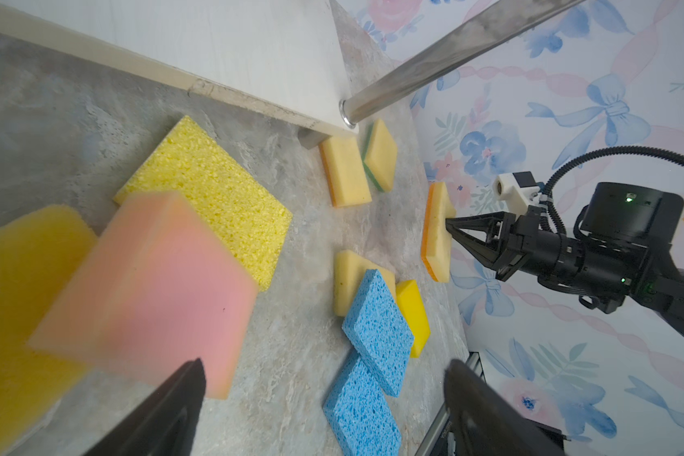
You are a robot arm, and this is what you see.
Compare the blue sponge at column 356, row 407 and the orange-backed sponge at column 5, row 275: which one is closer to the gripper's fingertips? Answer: The orange-backed sponge
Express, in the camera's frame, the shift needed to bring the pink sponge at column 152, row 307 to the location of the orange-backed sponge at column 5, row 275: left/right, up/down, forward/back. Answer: Left 2.3 in, up 0.5 in, back 0.1 in
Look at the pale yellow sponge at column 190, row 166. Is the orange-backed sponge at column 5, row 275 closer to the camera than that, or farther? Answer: Closer
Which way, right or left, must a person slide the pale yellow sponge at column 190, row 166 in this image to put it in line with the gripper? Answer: Right
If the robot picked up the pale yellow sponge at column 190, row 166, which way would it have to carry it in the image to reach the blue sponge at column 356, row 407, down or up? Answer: Down
